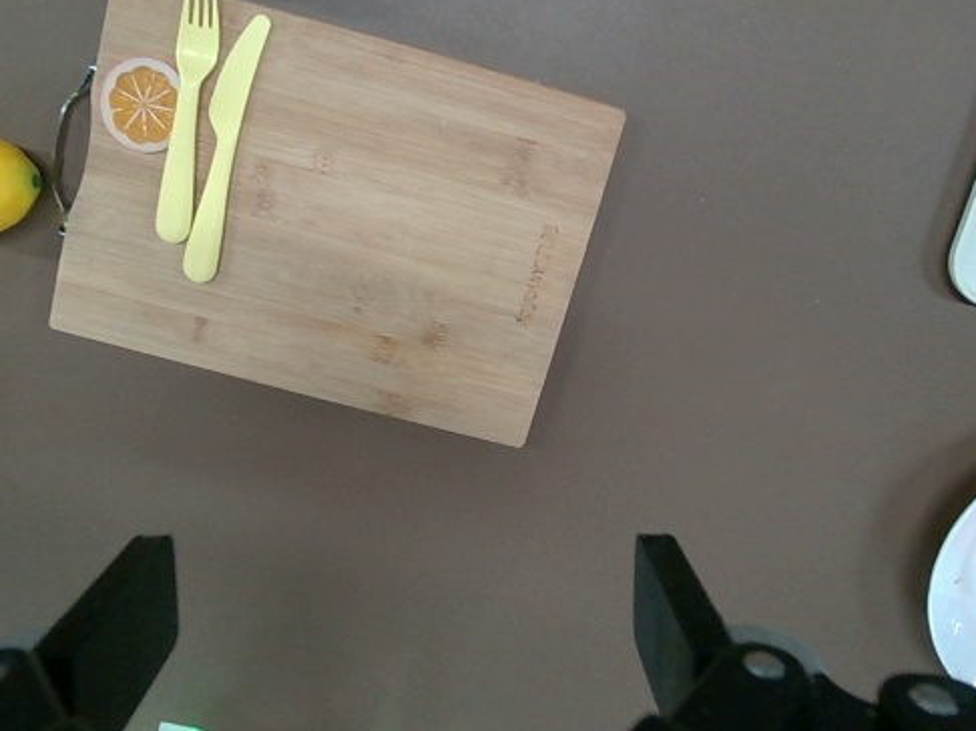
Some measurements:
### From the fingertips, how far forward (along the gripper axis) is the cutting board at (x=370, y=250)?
about 34.6cm

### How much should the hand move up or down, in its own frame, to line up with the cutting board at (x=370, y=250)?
up by 3.7cm

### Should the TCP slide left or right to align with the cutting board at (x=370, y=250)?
left

